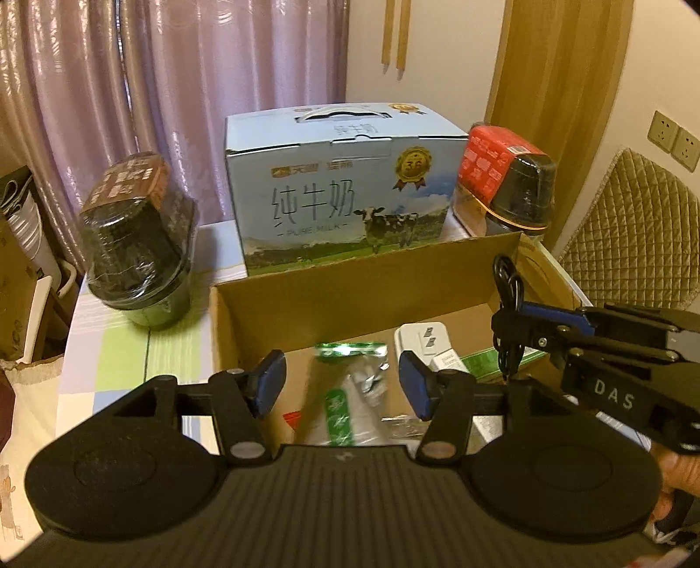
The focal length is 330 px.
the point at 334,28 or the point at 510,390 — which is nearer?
the point at 510,390

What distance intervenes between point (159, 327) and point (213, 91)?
0.994m

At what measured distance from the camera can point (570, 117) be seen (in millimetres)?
577

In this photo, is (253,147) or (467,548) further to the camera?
(253,147)

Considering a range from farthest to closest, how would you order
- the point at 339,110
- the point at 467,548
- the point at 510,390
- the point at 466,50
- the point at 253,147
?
the point at 466,50, the point at 339,110, the point at 253,147, the point at 510,390, the point at 467,548

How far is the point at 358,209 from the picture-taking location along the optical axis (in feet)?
1.181

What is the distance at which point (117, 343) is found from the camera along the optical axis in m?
0.331

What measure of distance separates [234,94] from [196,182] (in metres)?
0.388

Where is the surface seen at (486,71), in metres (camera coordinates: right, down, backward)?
(0.262, -0.387, -0.476)

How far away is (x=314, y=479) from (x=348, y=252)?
0.359 m

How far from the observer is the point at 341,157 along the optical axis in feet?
1.002

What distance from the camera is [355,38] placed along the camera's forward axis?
0.912m

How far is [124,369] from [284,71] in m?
1.088

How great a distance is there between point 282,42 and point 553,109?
89.6 cm

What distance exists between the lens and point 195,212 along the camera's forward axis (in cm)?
38.5

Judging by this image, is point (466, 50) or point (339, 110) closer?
point (339, 110)

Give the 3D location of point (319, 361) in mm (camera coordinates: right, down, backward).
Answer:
(-27, 87, -337)

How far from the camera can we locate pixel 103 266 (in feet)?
0.813

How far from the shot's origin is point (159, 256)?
27.9 centimetres

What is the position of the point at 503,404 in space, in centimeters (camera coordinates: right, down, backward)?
(4.7, 3.7, -8.3)

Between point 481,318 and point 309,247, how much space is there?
22.8 cm

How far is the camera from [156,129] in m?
0.959

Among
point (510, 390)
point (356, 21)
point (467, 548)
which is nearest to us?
point (467, 548)
